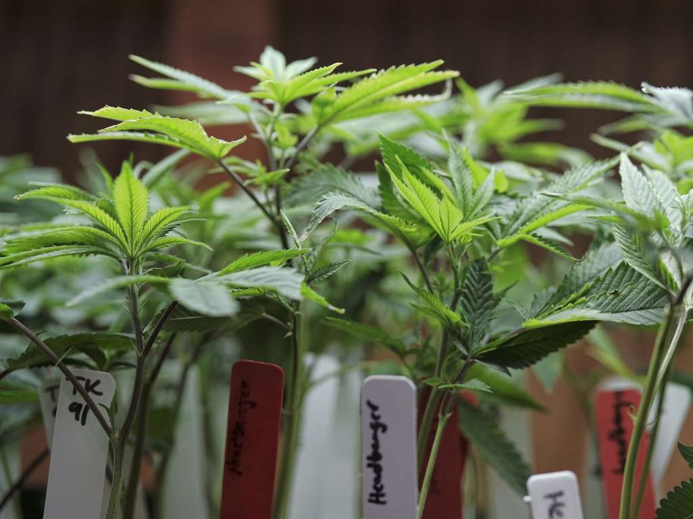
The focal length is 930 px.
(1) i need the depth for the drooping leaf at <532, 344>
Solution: 30.8cm
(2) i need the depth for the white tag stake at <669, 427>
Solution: 39.6cm
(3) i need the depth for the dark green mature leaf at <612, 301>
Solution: 29.0cm
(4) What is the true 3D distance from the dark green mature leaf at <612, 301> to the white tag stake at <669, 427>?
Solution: 12.8cm
